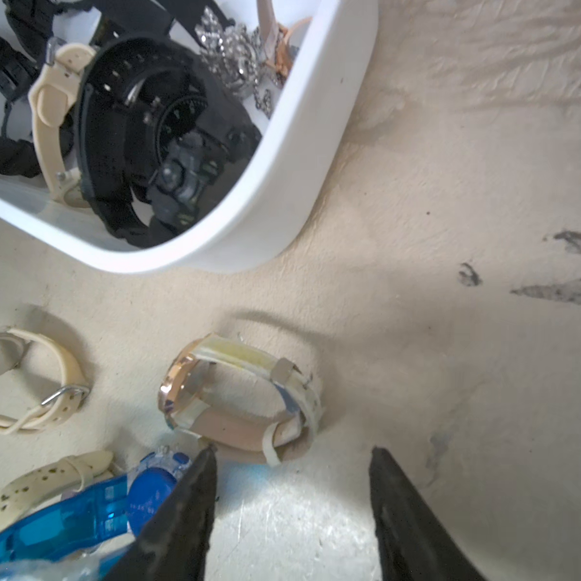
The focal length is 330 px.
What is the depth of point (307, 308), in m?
0.145
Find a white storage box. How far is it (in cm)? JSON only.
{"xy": [249, 247], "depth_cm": 11.7}
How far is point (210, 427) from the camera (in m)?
0.140
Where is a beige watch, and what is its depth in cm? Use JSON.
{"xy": [246, 440], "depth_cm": 13.5}
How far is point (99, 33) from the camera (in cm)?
18.0
